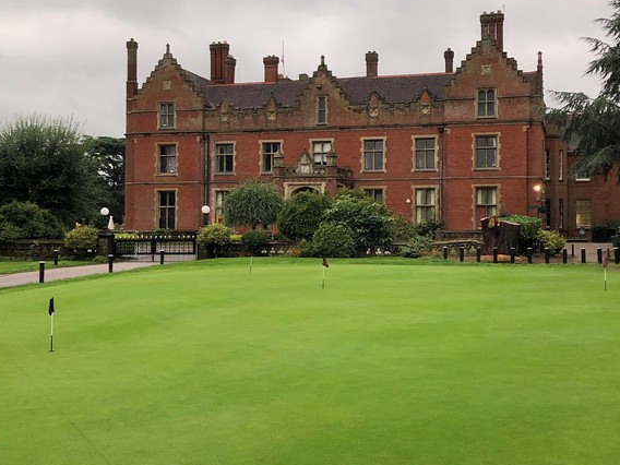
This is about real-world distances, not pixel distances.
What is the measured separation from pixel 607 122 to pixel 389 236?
1994 cm

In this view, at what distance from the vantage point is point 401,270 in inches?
939

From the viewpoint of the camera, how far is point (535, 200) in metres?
46.5

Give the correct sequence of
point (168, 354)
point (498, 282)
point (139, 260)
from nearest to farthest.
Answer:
1. point (168, 354)
2. point (498, 282)
3. point (139, 260)

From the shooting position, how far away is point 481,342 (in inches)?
386

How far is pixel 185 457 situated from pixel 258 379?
2568 mm

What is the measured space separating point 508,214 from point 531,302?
31592 millimetres

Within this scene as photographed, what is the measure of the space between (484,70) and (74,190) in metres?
28.6

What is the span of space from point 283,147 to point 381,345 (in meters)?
41.7

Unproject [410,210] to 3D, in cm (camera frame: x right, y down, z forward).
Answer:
(704, -156, 4862)

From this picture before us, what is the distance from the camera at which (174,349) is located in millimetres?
9906

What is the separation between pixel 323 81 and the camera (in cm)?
5000

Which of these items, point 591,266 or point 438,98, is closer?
point 591,266

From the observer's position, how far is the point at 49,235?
132ft

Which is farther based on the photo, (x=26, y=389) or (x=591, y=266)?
(x=591, y=266)

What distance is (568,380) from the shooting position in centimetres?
753

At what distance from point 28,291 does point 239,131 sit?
33516 mm

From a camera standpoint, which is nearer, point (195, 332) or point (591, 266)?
point (195, 332)

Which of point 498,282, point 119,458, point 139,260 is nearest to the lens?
point 119,458

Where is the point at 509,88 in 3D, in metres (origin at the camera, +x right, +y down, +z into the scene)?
(13.34, -9.61, 46.77)

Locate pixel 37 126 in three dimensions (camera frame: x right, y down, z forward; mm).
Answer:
(-17781, -6948, 46455)

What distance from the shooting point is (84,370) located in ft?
28.9

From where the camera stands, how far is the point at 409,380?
7719 mm
